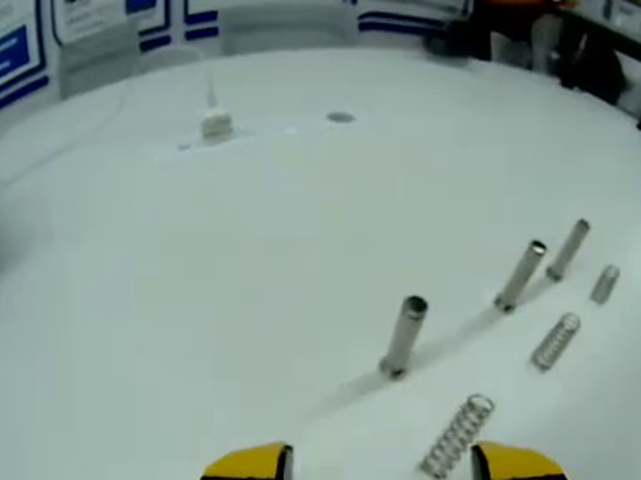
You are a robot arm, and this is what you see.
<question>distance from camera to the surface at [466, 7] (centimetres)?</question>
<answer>That's 209.2 cm.</answer>
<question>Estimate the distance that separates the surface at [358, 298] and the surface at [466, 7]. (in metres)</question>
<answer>My estimate is 2.844 m.</answer>
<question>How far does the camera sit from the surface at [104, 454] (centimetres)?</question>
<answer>Estimated at 13.7 cm.</answer>
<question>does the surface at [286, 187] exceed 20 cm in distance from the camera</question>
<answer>yes</answer>
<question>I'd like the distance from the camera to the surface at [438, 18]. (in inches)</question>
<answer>The depth is 83.1 in.</answer>
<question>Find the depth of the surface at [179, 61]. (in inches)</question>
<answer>Depth: 67.6 in.</answer>
